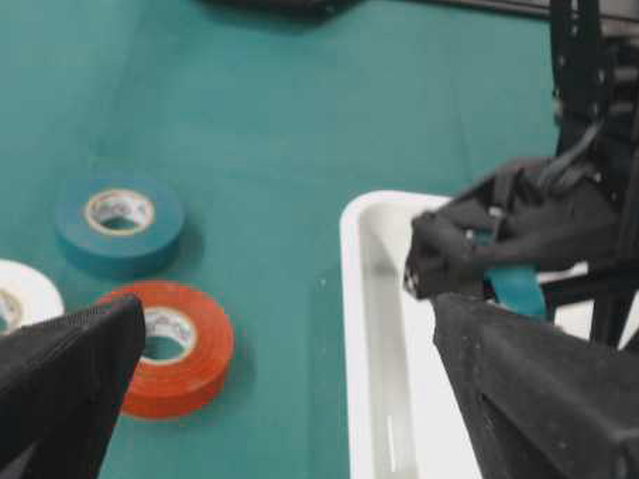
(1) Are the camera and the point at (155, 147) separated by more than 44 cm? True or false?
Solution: True.
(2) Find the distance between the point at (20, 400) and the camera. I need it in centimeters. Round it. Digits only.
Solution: 10
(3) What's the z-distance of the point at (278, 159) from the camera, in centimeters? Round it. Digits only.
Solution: 58
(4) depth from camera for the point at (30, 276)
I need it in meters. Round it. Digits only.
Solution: 0.45
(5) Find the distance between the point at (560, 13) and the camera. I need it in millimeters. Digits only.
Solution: 359
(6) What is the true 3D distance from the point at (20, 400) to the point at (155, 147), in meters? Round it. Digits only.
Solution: 0.48
